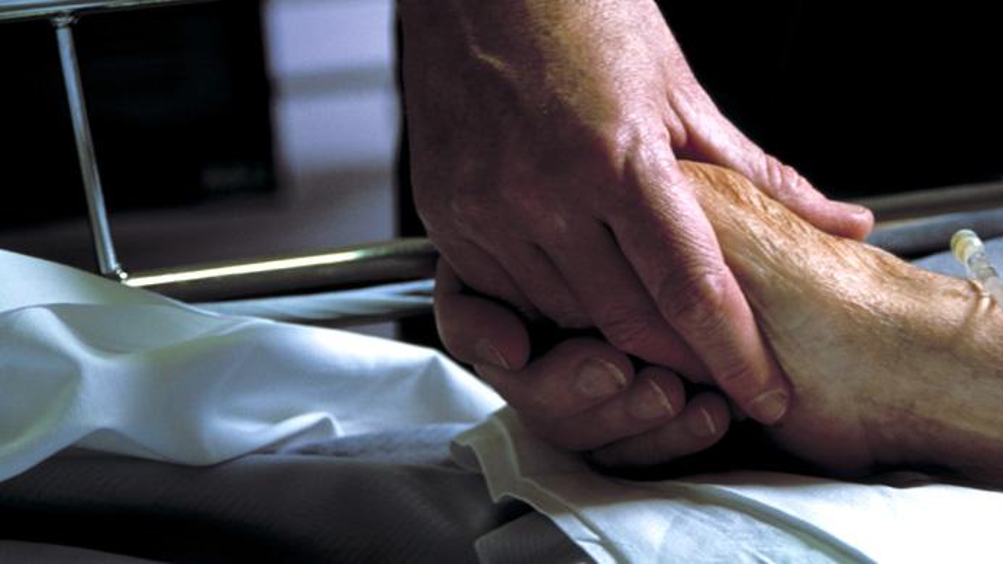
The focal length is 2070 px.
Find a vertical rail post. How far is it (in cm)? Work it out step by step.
Position in the image: (87, 151)
Edges: (58, 15), (110, 276)
Apparent span = sqrt((110 - 58)**2 + (276 - 15)**2) = 266 px
Physical span ~ 9.2 cm
Depth = focal length * physical span / apparent span = 2070 * 9.2 / 266 = 71.6 cm
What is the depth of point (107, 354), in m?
0.668
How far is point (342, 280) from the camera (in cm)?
76.4
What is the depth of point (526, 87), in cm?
65.9
